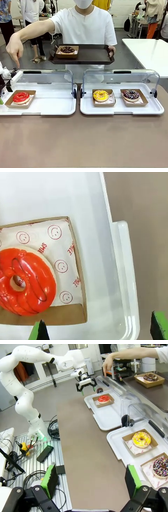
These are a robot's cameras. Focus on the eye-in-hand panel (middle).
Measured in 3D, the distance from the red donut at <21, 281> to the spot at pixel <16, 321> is 6.4cm.
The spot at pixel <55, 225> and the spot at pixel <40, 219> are 2.4cm apart.
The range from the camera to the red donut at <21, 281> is 22.4cm.
